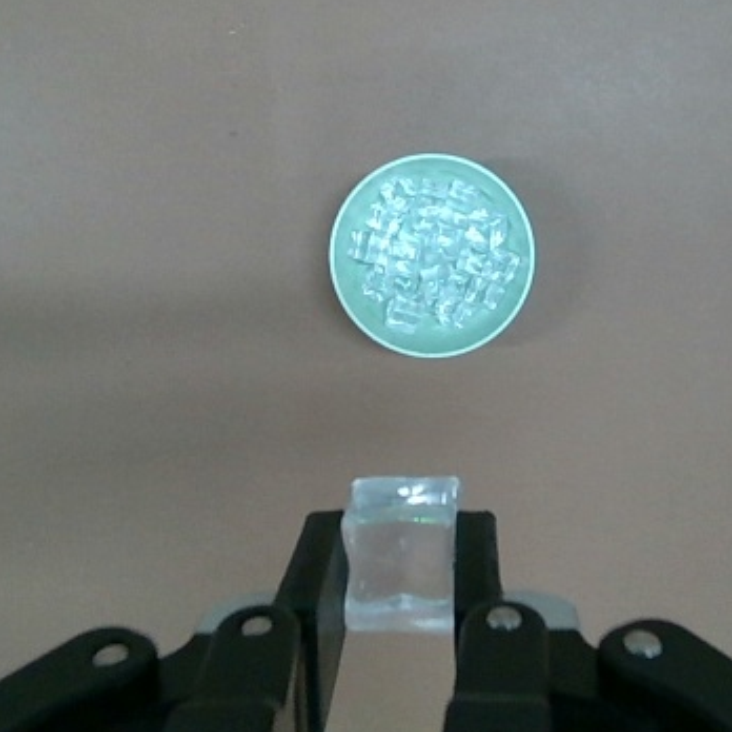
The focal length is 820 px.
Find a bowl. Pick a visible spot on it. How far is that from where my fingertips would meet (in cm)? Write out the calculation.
Where the fingertips would meet: at (399, 556), depth ≈ 16.4 cm
Bowl: at (430, 261), depth ≈ 56.4 cm
Ahead = object depth - fingertip depth = 56.4 - 16.4 = 40.0 cm
Right of the fingertips ≈ -0.5 cm
Down from the fingertips ≈ -5.8 cm
Straight-line distance = √(ahead² + right² + down²) = √(40.0² + (-0.5)² + (-5.8)²) = 40.4 cm
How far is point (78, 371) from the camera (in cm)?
59.9
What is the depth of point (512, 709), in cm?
9.1
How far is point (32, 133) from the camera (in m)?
0.579
